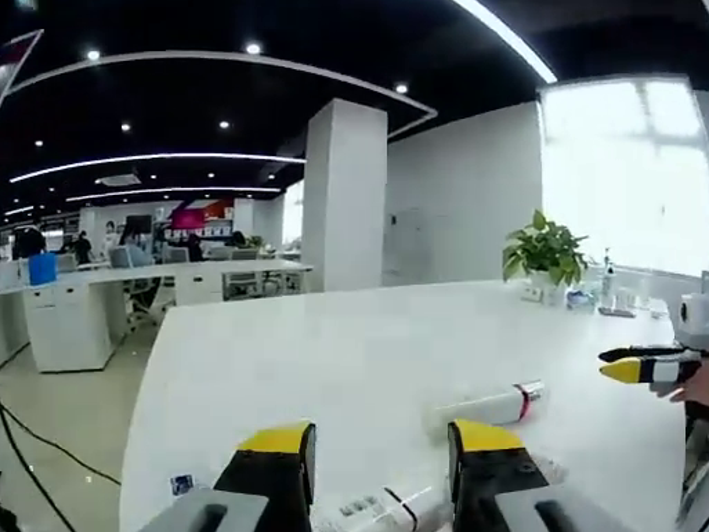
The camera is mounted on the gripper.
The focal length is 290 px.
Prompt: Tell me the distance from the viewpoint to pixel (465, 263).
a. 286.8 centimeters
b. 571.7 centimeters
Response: a.

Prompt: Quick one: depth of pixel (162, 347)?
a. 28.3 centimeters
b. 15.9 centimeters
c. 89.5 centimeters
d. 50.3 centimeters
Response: d.

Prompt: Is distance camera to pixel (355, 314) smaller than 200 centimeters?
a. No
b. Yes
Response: b.

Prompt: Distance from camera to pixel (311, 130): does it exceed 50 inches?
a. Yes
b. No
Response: a.

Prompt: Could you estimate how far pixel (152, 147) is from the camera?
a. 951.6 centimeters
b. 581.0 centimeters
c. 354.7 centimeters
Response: c.

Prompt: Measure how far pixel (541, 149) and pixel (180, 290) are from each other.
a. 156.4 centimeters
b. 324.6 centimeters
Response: b.

